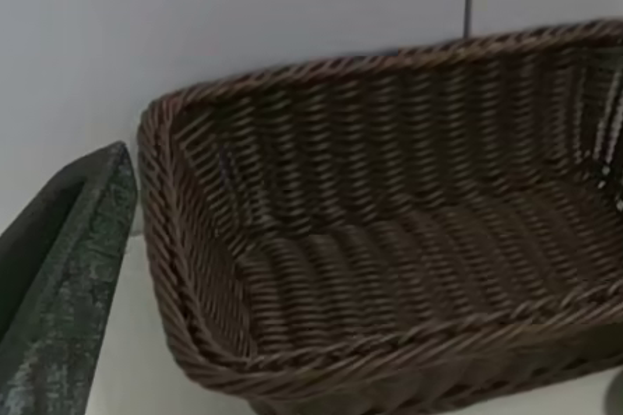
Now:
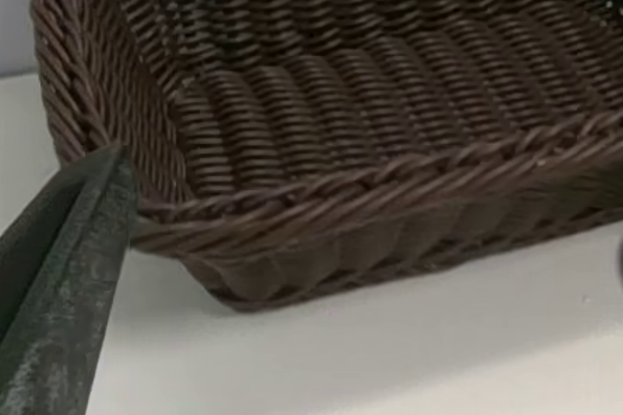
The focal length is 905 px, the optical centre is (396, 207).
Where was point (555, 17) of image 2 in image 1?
[555, 194]
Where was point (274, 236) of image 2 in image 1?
[323, 383]
